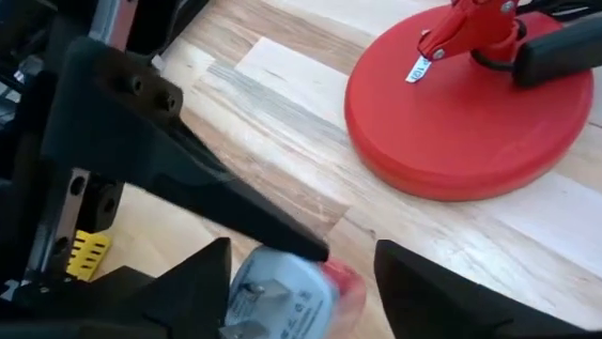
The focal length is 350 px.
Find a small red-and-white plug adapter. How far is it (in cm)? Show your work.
Position in the image: (288, 306)
Endpoints: (234, 276), (341, 338)
Size in the image = √((341 − 234)² + (338 − 276)²) = 124 px
True size ≈ 3.4 cm
Distance from the camera = focal length × true size / size in the image = 350 × 3.4 / 124 = 9.6 cm
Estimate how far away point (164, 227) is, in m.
0.302
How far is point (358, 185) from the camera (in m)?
0.252
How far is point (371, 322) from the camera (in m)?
0.217
